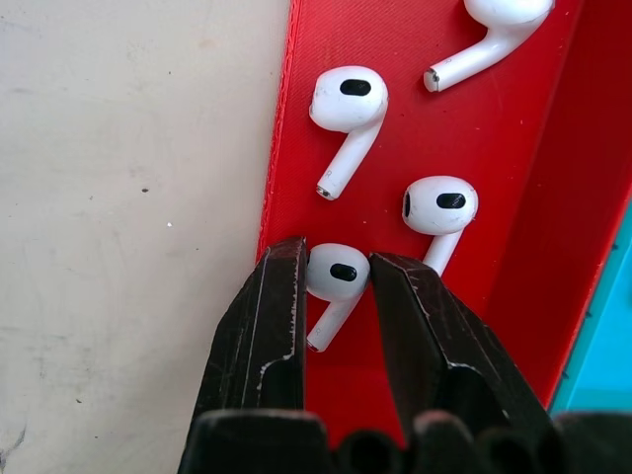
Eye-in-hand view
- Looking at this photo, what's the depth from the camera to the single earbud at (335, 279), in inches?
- 3.6in.
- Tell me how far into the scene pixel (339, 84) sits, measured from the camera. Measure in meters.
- 0.084m.
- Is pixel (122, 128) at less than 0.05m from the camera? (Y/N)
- N.
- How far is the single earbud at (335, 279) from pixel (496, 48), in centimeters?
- 6.6cm.
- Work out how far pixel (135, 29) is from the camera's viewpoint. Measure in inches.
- 3.6in.
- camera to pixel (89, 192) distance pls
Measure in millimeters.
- 100mm.
